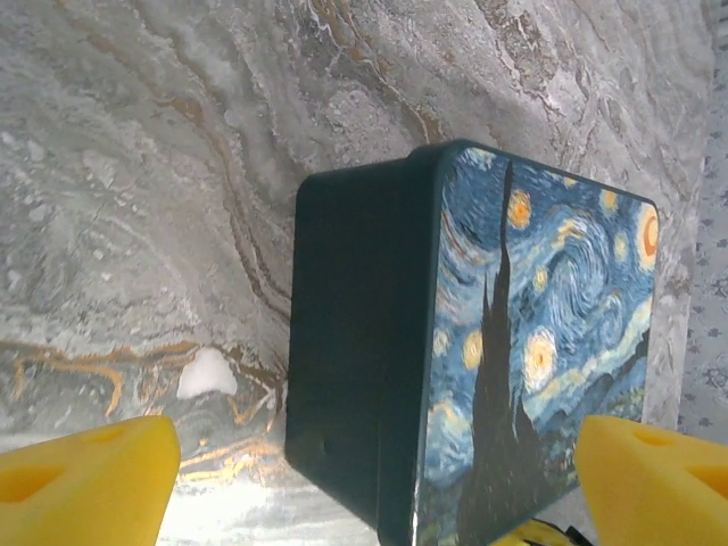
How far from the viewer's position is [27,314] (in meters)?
0.123

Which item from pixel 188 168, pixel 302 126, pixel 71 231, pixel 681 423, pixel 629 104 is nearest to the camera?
pixel 71 231

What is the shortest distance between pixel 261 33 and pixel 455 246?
0.357 feet

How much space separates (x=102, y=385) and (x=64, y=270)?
1.45 inches

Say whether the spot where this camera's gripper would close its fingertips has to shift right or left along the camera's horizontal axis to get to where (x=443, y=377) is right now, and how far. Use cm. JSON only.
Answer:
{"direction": "right", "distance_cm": 1.9}

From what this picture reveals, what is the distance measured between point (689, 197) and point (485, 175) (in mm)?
504

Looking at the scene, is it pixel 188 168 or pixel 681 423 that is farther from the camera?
pixel 681 423

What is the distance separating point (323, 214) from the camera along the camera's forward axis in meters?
0.160

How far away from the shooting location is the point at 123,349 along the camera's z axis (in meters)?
0.139

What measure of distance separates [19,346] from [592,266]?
197 mm

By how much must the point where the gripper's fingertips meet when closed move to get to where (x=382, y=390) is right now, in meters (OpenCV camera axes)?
(0.003, 0.000, 0.039)

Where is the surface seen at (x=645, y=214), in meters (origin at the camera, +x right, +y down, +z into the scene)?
(0.133, -0.029, 0.214)

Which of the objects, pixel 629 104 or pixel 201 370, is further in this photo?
pixel 629 104

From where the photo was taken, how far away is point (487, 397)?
0.139 m

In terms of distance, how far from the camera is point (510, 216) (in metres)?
0.139

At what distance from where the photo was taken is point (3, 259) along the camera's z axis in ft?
0.390

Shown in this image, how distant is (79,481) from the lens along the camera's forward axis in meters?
0.065

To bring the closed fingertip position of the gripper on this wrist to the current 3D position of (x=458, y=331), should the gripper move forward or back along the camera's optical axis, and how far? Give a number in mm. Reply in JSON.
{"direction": "forward", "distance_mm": 34}

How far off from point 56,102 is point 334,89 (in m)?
0.099

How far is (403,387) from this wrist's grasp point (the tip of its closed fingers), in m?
0.033

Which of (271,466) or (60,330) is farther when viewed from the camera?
(271,466)

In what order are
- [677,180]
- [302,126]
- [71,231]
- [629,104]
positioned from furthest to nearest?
[677,180] → [629,104] → [302,126] → [71,231]

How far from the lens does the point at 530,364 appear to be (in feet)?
0.506

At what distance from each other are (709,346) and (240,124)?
65.7 cm

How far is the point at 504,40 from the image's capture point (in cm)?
25.7

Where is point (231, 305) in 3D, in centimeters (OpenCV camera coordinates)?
(-5.0, 1.1, 16.2)

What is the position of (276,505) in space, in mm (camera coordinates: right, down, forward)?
(-38, 94, 180)
